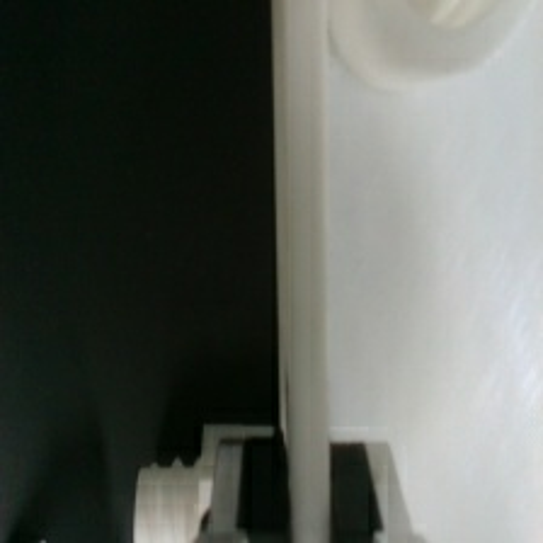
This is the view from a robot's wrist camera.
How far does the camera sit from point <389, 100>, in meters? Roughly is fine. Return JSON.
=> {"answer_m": 0.14}
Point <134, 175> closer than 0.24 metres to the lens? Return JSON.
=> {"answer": true}
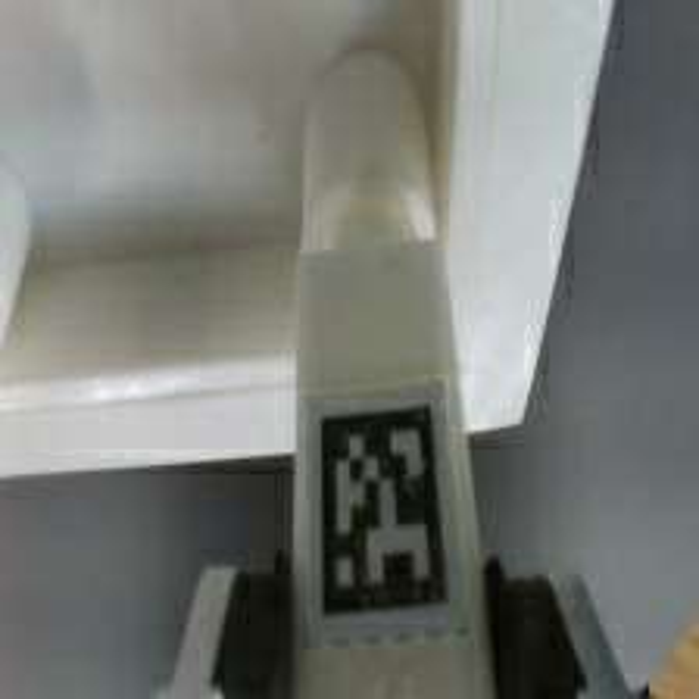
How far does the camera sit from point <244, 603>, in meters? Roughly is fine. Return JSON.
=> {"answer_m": 0.08}
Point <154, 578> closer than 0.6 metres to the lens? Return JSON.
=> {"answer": true}
